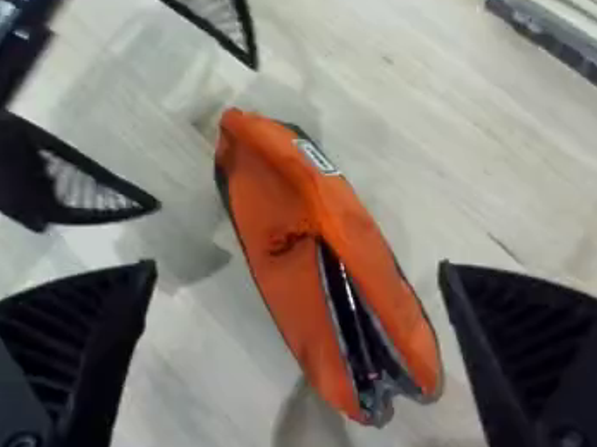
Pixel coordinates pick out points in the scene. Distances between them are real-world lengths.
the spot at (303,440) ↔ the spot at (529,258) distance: 7.9 in
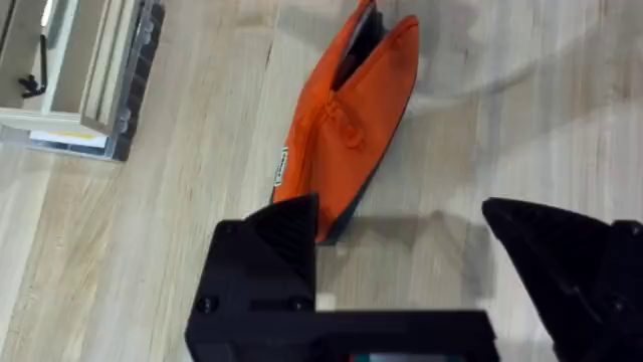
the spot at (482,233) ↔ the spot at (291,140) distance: 8.0 in
